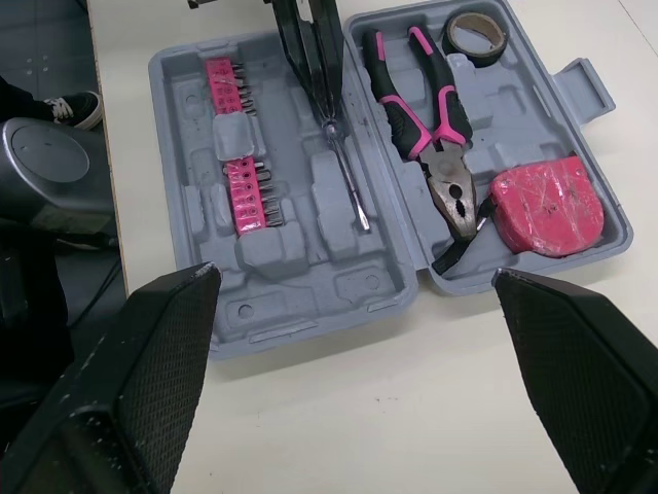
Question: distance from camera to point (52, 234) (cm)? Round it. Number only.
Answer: 36

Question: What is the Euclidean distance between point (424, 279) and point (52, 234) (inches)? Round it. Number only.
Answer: 13

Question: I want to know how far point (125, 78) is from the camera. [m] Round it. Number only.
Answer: 0.26

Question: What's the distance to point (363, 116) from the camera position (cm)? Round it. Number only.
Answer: 23

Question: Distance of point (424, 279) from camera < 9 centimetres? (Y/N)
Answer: N

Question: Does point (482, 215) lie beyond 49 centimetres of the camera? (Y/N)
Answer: N

